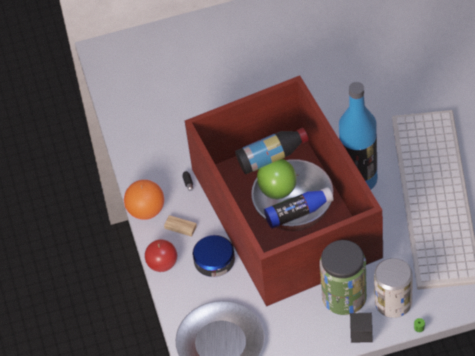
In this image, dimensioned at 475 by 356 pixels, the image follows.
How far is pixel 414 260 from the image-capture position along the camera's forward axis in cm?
366.7

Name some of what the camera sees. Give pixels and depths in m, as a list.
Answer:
- can [393,288]: 3.521 m
- plug [188,180]: 3.821 m

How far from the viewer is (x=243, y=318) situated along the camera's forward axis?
362.0cm

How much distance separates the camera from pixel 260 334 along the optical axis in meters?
3.59

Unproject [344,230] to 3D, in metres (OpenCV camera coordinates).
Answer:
(0.208, 0.102, 3.554)

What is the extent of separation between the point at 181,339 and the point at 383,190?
540 mm

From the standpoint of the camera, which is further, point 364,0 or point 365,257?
point 364,0

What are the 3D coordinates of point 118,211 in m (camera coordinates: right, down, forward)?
(-0.301, 0.084, 4.630)

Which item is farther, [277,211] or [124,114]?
[124,114]

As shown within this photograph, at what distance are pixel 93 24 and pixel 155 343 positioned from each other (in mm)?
844

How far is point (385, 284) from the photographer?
352.6 cm

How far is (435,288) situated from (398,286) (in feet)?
0.49

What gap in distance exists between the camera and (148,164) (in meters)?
3.88

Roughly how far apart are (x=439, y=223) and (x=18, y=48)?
5.664ft

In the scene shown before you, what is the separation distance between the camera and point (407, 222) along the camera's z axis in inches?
147.17

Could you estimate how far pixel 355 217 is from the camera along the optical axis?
355.0cm

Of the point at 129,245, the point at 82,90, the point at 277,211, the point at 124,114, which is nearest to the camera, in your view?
the point at 277,211

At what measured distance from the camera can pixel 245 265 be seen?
3.69 metres
